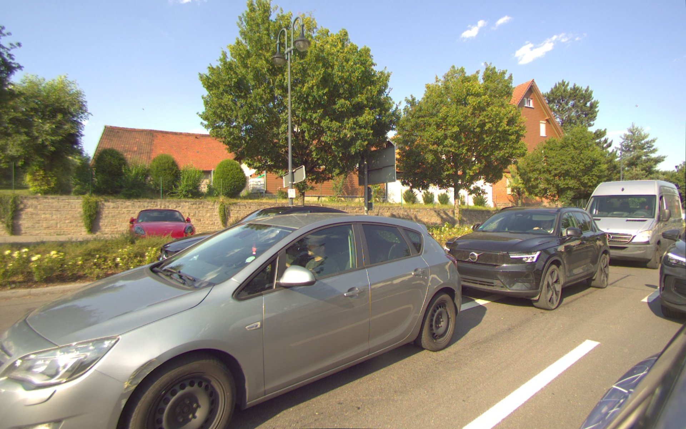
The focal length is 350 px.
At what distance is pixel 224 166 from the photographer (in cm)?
2242

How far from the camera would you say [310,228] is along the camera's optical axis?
2.98 m

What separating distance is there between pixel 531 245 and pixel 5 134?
74.9 feet

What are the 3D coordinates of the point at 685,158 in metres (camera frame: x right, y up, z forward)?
(37.45, 5.40, 38.23)

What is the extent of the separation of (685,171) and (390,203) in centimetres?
3381

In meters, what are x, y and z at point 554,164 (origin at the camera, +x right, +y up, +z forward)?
(14.03, 2.89, 23.00)

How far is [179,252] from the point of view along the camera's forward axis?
11.5 feet

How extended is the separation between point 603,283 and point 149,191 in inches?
864

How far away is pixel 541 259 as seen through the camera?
5332mm

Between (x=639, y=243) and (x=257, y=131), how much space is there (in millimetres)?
11814

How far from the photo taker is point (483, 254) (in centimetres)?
568

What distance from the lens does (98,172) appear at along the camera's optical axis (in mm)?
19759

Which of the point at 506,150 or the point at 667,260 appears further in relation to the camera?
the point at 506,150

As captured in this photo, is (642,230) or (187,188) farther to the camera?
(187,188)

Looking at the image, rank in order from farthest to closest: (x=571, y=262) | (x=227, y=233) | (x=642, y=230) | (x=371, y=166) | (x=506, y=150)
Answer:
(x=506, y=150), (x=371, y=166), (x=642, y=230), (x=571, y=262), (x=227, y=233)

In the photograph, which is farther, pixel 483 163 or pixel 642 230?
pixel 483 163

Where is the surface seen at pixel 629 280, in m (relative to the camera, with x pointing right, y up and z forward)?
(6.46, -1.50, 7.88)

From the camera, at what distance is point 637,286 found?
23.8 ft

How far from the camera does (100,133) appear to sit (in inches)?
1480

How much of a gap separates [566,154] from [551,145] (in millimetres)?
1499

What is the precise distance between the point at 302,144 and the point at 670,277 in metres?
10.9

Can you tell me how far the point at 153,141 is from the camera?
129 ft

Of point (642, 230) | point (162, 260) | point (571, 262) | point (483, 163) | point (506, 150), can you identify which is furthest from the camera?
point (483, 163)
